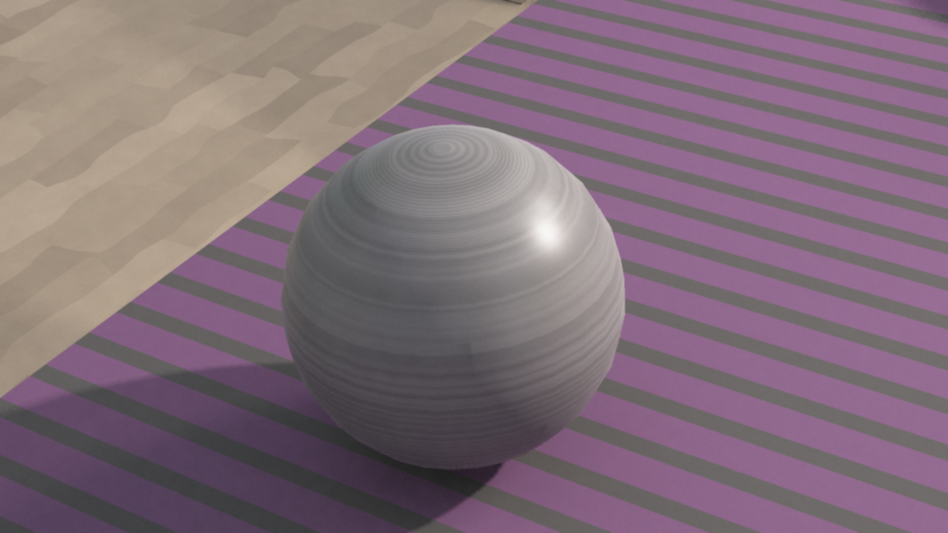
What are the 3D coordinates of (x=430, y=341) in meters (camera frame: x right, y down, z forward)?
(-0.008, 0.013, 0.331)

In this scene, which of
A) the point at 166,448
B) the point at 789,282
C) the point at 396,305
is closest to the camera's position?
the point at 396,305

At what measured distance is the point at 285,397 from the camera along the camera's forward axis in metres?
0.395

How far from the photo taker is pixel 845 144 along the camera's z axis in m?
0.470

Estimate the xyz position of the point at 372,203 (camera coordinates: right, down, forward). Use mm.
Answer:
(-18, -11, 339)

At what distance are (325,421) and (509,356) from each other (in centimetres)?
6.7

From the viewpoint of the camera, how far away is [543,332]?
33.5cm

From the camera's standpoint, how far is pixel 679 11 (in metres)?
0.538

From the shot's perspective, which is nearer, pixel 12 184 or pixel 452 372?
pixel 452 372

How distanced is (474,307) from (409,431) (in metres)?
0.028

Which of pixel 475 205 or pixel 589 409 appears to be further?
pixel 589 409

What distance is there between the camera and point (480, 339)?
331 mm

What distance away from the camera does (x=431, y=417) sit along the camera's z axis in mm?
338

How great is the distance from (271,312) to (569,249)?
0.105 meters

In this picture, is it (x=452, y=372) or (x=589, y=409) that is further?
(x=589, y=409)

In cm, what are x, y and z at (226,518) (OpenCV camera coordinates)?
(-4.8, 4.9, 36.3)

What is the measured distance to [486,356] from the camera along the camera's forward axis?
332mm

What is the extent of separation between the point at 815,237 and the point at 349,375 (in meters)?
0.142

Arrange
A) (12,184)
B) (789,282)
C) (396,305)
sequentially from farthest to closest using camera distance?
(12,184) → (789,282) → (396,305)

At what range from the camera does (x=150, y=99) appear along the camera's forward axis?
198.7cm

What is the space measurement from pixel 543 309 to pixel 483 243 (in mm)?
16

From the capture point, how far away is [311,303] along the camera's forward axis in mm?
342

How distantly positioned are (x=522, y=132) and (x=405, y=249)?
15.7 centimetres
